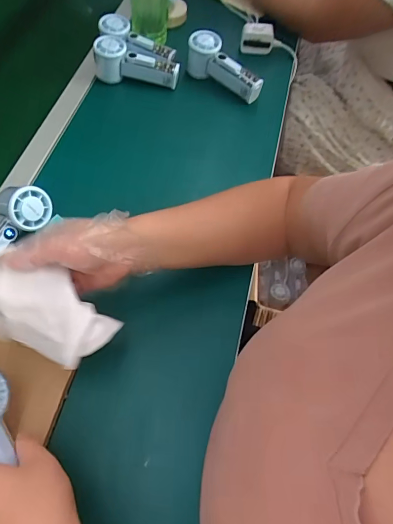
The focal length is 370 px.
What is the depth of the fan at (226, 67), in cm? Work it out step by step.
Endpoints: (188, 47), (263, 83)
Actual span ≈ 15.7 cm
Span in pixels = √((263 - 188)² + (83 - 47)²) = 83 px
Depth = focal length × actual span / span in pixels = 370 × 15.7 / 83 = 70.0 cm
